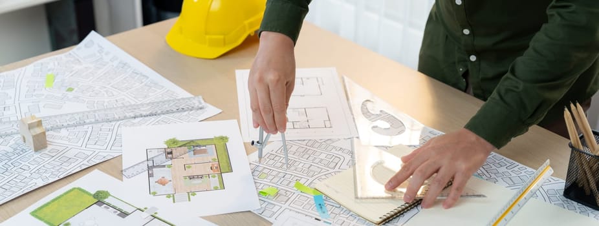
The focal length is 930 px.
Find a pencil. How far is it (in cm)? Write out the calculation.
Location: (576, 154)
Endpoints: (565, 107), (587, 194)
Size in the image = sqrt((587 - 565)^2 + (194 - 107)^2) = 90 px
Physical size: about 16.1 cm
Distance from the camera = focal length * physical size / size in the image = 930 * 16.1 / 90 = 166.4 cm
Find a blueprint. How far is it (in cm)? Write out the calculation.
Location: (189, 168)
Endpoints: (123, 154), (252, 181)
Size in the image = sqrt((252 - 123)^2 + (181 - 154)^2) = 132 px
Physical size: about 25.2 cm
Distance from the camera = focal length * physical size / size in the image = 930 * 25.2 / 132 = 177.5 cm
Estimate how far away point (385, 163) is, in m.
1.781
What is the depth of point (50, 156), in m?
1.801
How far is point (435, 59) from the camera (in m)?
2.196
